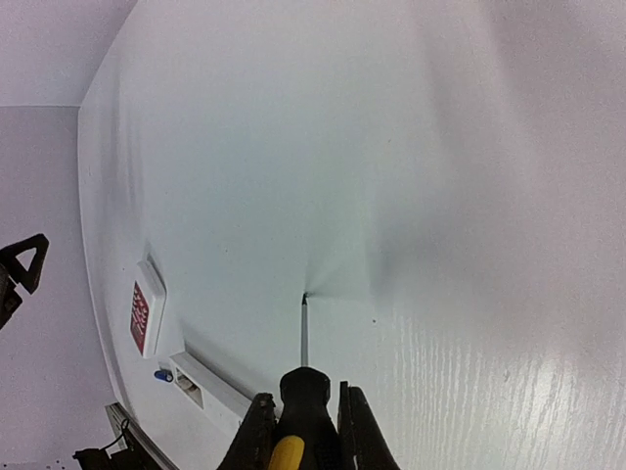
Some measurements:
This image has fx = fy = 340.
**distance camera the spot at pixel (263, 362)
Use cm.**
22.2

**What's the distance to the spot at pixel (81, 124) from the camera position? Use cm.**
61.9

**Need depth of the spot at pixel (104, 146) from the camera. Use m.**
0.457

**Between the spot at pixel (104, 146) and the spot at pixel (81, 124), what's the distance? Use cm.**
27.1

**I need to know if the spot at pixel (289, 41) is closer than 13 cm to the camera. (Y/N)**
N

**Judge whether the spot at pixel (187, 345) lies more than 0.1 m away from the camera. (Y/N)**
Y

